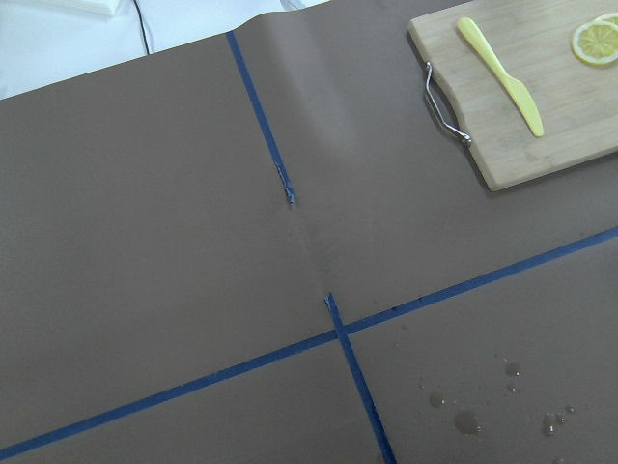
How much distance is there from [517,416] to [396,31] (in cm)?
46.3

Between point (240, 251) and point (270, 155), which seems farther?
point (270, 155)

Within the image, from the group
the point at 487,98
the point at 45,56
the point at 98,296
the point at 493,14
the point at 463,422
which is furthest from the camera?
the point at 45,56

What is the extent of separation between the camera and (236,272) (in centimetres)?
48.2

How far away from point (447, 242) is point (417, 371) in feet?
0.461

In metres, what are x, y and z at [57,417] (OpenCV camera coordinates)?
(-0.249, 0.181, 0.443)

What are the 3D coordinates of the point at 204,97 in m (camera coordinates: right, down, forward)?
(-0.128, -0.167, 0.546)

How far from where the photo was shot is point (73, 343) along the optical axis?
1.520 ft

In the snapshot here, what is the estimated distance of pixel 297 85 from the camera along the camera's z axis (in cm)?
54.9

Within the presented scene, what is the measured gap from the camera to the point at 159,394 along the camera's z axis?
1.466ft

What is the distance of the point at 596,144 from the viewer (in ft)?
1.636

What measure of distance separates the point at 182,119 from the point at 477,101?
1.140 ft

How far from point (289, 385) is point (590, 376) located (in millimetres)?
298

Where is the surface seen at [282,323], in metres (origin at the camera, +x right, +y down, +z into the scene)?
(-0.028, 0.092, 0.465)

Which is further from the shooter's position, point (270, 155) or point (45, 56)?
point (45, 56)

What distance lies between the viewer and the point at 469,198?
50.1cm

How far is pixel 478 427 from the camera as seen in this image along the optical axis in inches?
16.95

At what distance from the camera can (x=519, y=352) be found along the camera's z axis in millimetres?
450

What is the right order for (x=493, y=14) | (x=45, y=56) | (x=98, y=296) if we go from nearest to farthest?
(x=98, y=296) → (x=493, y=14) → (x=45, y=56)

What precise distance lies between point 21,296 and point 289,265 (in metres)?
0.288

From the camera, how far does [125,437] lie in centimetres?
43.6

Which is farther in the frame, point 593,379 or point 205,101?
point 205,101

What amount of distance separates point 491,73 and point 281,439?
18.32 inches
